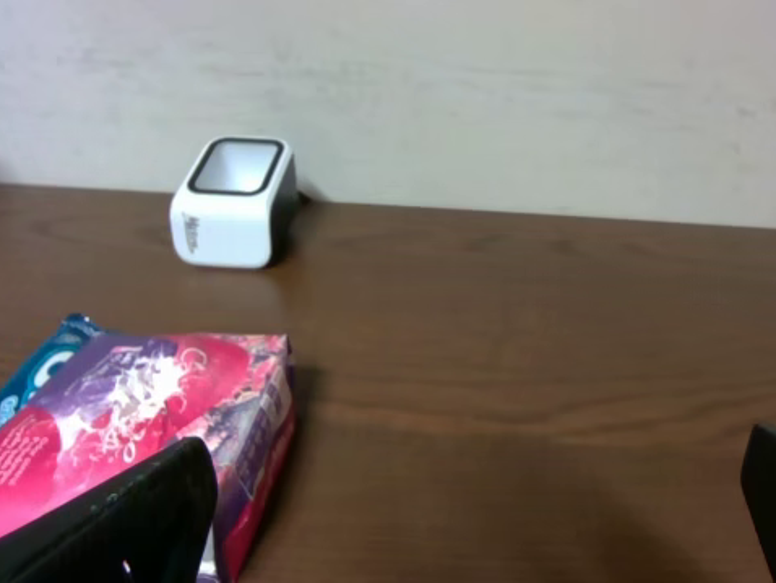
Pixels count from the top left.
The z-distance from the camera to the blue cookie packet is 30.7 cm.
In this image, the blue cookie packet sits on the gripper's left.
